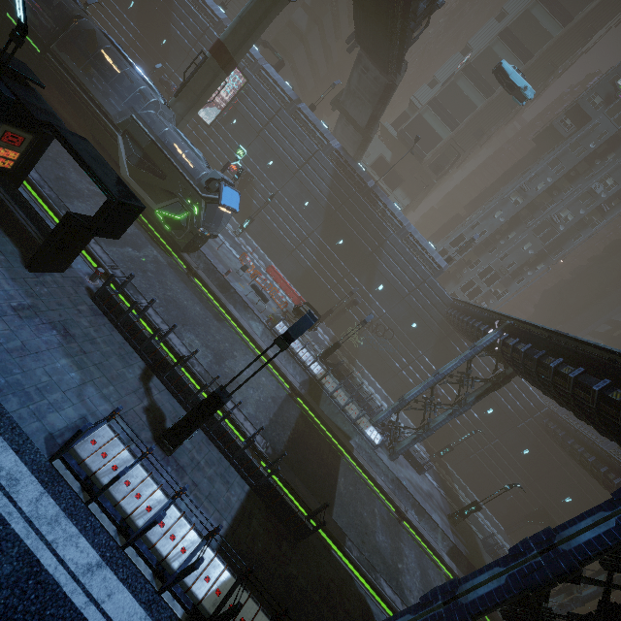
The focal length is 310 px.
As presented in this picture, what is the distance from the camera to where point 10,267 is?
29.7 ft

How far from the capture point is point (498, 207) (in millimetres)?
43125

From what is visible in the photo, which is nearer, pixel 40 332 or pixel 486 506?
pixel 40 332

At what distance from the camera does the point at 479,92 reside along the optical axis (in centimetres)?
4425

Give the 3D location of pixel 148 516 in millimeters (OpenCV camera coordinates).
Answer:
(-3597, 4591, 6914)

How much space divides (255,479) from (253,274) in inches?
684

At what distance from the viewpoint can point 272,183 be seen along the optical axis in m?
34.5

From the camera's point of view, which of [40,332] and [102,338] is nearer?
[40,332]

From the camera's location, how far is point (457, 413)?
813 inches

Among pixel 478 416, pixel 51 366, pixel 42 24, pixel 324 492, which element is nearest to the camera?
pixel 51 366

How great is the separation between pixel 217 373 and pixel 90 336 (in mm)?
6486

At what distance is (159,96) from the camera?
1875 centimetres

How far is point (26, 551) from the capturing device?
546 centimetres

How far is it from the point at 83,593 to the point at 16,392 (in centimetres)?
436

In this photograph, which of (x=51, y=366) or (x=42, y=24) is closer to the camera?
(x=51, y=366)

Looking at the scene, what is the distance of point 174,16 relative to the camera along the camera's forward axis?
3416cm

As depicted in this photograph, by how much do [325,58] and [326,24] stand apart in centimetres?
843

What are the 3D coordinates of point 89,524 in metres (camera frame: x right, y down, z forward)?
(-4.55, 4.41, 6.40)

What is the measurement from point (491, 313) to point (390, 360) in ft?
44.0

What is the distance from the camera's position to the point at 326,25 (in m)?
45.6

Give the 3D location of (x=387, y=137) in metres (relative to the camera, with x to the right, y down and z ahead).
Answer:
(12.79, -28.71, 51.47)

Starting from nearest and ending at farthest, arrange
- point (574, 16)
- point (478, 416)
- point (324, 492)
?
point (324, 492), point (478, 416), point (574, 16)

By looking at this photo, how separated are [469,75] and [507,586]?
5702 centimetres
